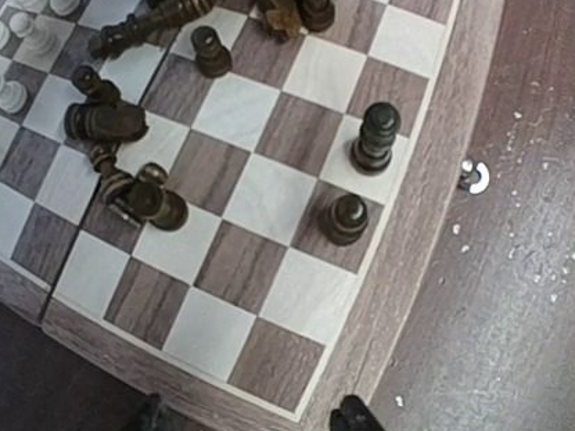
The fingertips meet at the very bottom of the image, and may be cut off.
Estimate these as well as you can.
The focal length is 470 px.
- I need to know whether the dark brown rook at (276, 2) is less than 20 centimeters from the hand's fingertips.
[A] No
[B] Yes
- B
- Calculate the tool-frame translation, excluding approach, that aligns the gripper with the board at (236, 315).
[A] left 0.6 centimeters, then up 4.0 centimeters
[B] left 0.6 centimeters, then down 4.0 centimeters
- B
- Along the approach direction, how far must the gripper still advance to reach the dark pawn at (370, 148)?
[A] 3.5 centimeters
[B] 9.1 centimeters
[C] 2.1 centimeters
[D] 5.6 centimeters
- B
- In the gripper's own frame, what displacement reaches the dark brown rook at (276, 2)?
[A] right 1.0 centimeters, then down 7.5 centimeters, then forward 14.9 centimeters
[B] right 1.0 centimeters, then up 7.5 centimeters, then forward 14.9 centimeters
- B
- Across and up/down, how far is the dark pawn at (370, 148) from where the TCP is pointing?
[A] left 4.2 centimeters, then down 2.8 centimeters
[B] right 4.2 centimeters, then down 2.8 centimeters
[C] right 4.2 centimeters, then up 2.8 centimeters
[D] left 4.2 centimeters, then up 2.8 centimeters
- C
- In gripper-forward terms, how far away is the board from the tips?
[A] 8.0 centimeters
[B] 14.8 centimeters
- A
